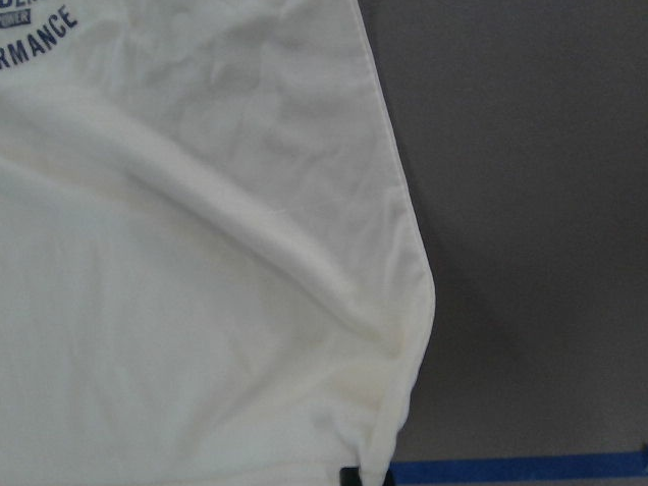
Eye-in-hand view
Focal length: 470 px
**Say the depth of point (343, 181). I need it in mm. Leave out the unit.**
192

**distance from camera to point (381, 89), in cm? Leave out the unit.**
18.9

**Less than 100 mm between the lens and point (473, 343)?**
nope

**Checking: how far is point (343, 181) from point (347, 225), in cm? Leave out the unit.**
1.8

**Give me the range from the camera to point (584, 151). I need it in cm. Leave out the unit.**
17.6

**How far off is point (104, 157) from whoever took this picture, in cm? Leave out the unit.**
21.0

